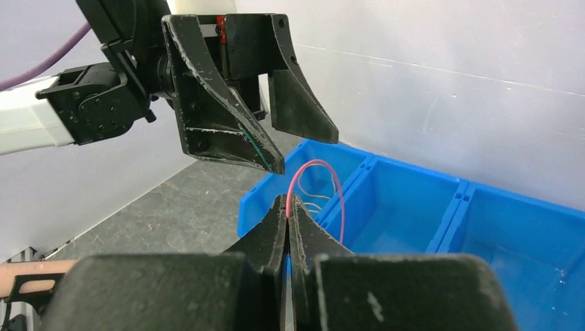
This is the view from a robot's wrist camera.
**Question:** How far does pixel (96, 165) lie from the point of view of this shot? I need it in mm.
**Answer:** 756

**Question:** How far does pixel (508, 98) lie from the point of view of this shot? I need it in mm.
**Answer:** 406

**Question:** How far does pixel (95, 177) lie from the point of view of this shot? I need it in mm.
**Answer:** 767

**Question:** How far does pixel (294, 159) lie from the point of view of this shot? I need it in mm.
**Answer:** 594

